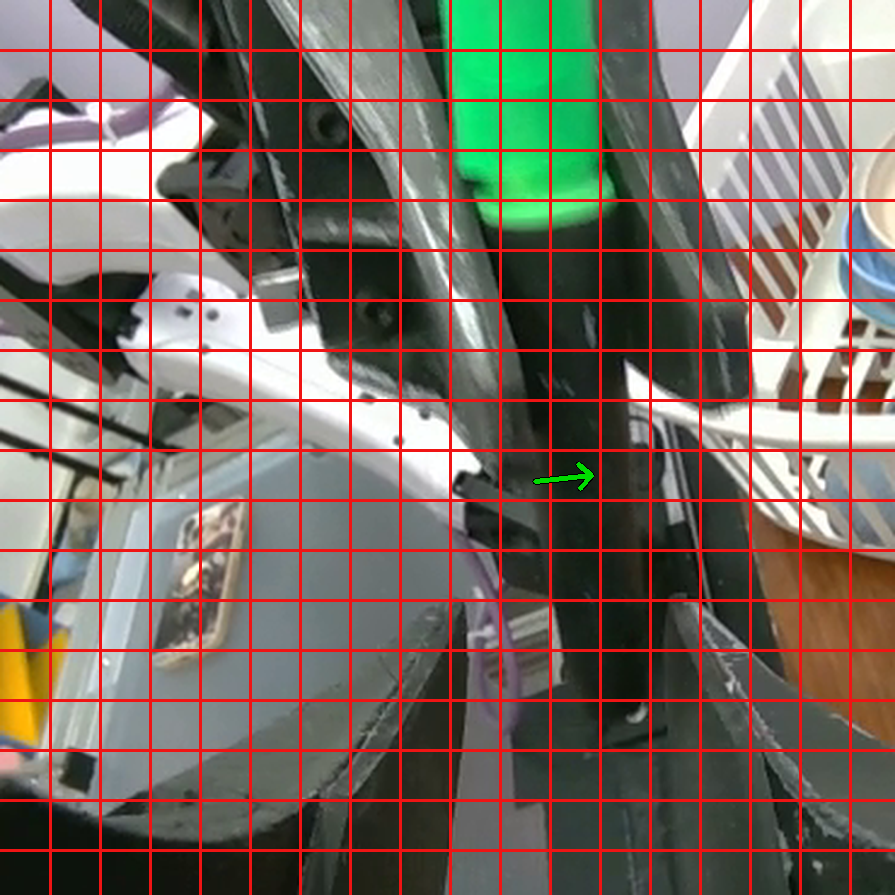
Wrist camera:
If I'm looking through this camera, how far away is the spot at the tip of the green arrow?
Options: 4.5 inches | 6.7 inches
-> 4.5 inches
